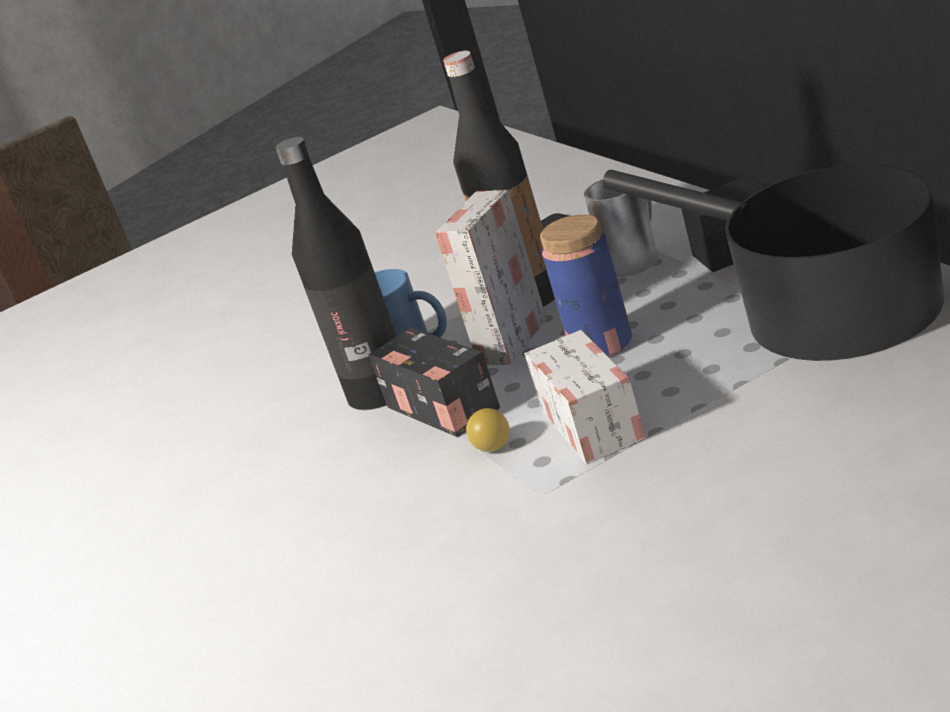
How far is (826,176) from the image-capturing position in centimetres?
155.1

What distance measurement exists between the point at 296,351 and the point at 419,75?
12.470 feet

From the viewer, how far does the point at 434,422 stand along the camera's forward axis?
153.8 cm

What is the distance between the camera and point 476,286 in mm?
1578

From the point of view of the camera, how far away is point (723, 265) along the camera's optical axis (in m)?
1.672

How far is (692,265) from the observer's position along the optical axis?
67.02 inches

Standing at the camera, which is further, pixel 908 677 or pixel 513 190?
pixel 513 190

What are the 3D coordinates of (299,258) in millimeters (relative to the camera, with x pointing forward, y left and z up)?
(1546, 182, 101)

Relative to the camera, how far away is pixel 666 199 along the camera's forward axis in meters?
1.581

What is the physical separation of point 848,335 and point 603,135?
43.25 inches

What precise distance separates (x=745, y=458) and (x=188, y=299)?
3.153 feet

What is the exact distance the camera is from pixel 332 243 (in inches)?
60.37

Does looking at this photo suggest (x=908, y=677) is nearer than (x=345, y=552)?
Yes

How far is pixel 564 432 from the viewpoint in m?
1.445

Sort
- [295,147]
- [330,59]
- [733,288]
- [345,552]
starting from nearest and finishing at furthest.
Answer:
[345,552] → [295,147] → [733,288] → [330,59]

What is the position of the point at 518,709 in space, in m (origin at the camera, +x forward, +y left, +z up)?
(1.139, -0.033, -0.270)

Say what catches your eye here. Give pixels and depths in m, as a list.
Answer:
- bottle [336,280]: 1.546 m

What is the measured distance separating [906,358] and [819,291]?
0.344 feet
